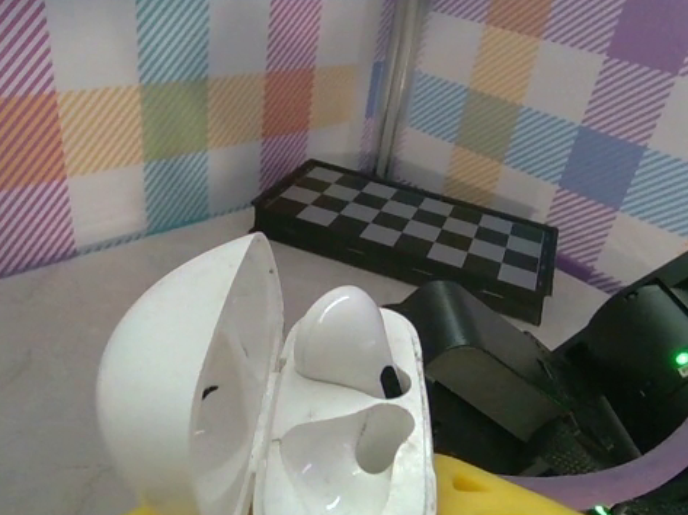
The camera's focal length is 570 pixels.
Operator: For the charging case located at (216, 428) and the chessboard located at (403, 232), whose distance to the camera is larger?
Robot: chessboard
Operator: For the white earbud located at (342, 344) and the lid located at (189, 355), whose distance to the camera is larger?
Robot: white earbud
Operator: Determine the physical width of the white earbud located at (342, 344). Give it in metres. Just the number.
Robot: 0.013
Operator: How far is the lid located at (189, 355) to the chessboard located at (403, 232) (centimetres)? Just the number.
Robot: 62.9
